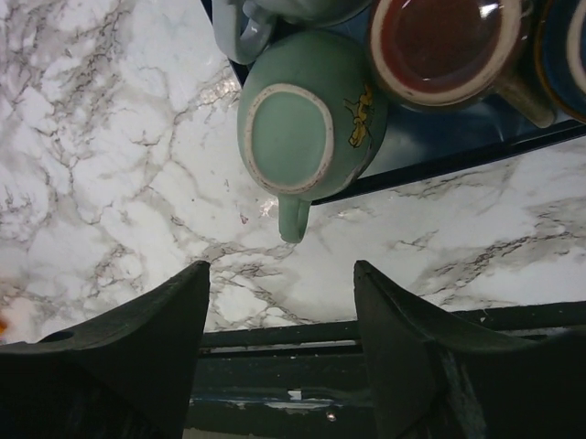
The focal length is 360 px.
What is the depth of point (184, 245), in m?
0.324
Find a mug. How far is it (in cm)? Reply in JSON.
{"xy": [312, 109], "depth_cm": 15.0}
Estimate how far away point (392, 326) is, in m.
0.088
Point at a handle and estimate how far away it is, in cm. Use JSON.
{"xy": [243, 48], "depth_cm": 18.7}
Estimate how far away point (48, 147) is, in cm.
33.0
